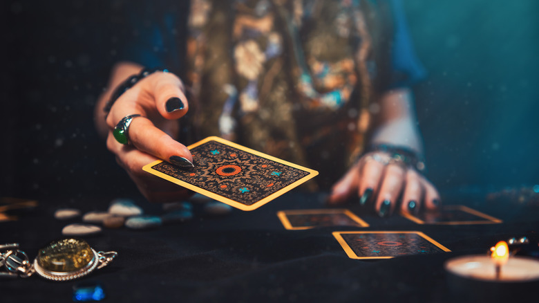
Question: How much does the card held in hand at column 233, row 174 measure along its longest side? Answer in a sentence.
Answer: I'd say 116 mm.

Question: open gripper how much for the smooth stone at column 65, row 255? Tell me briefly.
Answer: Approximately 31 mm.

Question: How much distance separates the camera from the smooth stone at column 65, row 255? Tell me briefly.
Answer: Close to 283 mm.

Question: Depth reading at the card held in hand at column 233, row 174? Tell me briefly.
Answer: Looks like 339 mm.

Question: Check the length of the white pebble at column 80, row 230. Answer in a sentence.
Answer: I'd say 29 mm.

